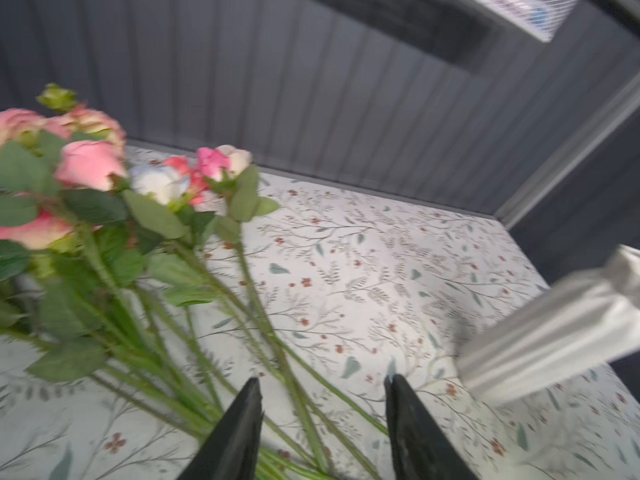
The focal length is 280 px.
Query: Turn the image upside down: which of the white vase or the white bloom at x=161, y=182 would now appear lower?
Result: the white bloom
Query: Sweeping a sheet leftward across the whole view, which ends up covered last: the white bloom or the white vase?
Result: the white bloom
Query: Which side of the gripper, right or left, faces toward the white vase in the camera image?
Result: right
Query: If you index the photo as a matrix with rows counted from the top, does the white bloom sit in a later row than the white vase?
Result: no
